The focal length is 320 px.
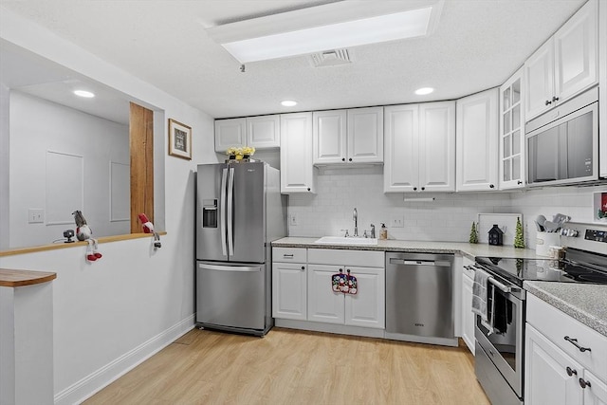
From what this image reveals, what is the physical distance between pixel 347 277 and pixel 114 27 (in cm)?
266

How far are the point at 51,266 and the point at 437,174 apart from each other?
10.6 ft

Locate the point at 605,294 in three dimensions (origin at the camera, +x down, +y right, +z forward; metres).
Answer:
(0.39, 1.27, 1.34)

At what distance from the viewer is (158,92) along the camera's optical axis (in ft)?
9.52

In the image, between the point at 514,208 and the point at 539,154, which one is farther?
the point at 514,208

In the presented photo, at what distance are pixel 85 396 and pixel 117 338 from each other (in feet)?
1.33

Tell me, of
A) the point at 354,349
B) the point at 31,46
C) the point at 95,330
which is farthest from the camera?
the point at 354,349

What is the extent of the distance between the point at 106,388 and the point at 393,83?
10.7ft

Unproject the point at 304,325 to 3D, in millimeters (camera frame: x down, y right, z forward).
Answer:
(1284, 15, 3307)

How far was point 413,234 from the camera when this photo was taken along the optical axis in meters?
3.57

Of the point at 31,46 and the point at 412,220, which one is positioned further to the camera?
the point at 412,220

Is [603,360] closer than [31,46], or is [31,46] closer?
[603,360]

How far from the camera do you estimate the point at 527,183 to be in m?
2.29

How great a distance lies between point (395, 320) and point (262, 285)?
1.32m

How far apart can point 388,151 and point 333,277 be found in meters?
1.43

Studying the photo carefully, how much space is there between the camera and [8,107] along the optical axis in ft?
9.19

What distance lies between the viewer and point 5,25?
1.71m

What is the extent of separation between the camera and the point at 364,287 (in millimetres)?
3084

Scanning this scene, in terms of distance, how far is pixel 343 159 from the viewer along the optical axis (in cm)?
345

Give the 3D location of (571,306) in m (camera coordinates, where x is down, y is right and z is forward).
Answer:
(0.39, 1.01, 1.20)

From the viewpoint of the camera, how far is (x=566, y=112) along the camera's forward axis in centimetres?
179

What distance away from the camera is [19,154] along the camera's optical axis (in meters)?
3.13

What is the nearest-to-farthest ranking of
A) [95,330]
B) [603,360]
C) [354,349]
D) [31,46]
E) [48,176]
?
[603,360] → [31,46] → [95,330] → [354,349] → [48,176]
